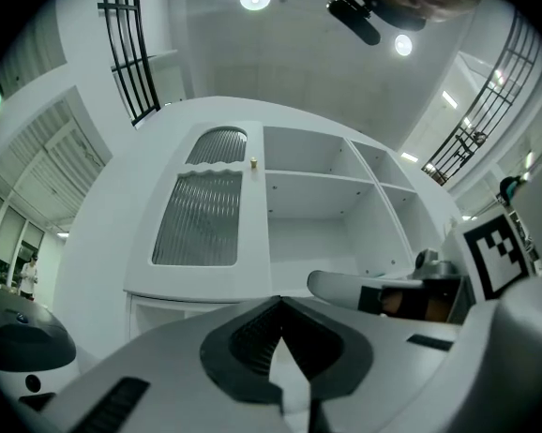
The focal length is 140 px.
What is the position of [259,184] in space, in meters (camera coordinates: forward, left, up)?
(0.347, 0.029, 0.080)

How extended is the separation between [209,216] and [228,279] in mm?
145

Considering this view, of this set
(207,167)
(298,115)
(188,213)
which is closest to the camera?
(188,213)

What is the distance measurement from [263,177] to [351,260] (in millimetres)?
478

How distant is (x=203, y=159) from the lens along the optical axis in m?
0.396

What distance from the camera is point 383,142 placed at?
348.9 centimetres

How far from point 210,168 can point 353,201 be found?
0.523 meters

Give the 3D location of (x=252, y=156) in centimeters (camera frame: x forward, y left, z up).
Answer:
(40.7, 5.5, 18.1)

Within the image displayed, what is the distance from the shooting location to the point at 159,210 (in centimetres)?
28.9

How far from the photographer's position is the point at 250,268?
0.785ft

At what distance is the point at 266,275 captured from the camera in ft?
0.772

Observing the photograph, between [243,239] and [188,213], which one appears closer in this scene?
[243,239]

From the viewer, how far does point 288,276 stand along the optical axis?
1.559 feet

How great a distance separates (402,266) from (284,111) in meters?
1.807

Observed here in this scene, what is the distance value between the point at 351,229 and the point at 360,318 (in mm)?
585

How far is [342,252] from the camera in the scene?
537 mm

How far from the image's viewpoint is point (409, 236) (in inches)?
19.02

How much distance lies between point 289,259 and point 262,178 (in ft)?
1.022

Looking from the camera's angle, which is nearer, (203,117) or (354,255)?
(354,255)

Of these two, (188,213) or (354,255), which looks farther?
(354,255)

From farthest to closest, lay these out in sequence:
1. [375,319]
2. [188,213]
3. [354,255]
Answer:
1. [354,255]
2. [188,213]
3. [375,319]

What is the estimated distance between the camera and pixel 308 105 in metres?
3.062

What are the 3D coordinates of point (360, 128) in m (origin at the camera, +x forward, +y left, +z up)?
(3.355, -2.575, 2.625)
